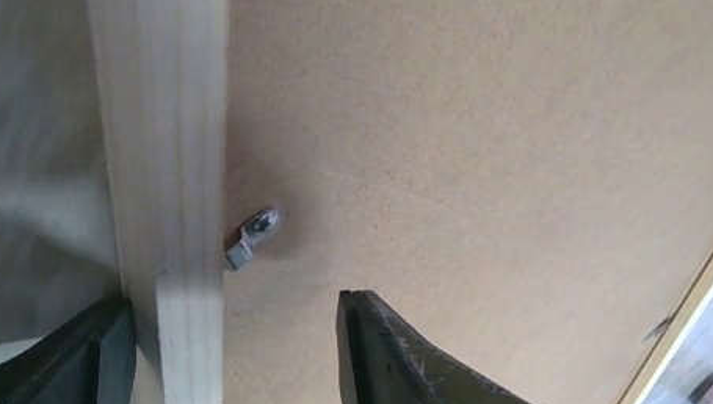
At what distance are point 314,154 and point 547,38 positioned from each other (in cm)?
7.2

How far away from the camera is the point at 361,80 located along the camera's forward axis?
0.14 m

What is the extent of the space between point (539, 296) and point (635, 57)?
109mm

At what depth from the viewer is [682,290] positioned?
1.385 feet

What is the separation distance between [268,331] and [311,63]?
0.08m

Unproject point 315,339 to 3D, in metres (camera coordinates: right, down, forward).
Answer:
(-0.012, 0.039, 0.194)

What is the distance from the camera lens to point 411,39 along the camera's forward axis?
0.14m

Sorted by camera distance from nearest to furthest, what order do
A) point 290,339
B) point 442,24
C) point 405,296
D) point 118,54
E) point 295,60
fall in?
point 118,54 → point 295,60 → point 442,24 → point 290,339 → point 405,296

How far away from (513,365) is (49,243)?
9.47 inches

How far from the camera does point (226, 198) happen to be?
137 millimetres

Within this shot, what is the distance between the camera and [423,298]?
0.22m

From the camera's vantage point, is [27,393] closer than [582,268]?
Yes

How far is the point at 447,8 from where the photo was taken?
14.7 centimetres

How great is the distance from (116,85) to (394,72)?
0.06 metres

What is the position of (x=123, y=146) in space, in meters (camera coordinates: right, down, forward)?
(-0.042, -0.010, 0.116)

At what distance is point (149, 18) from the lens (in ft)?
0.33

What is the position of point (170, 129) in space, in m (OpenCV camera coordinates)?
(-0.032, -0.012, 0.112)

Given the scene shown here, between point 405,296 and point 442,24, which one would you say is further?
point 405,296

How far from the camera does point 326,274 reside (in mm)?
178

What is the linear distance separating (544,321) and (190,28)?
0.24m

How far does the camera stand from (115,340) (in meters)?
0.12

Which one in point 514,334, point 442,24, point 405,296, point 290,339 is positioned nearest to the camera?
point 442,24

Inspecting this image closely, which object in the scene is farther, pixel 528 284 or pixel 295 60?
pixel 528 284
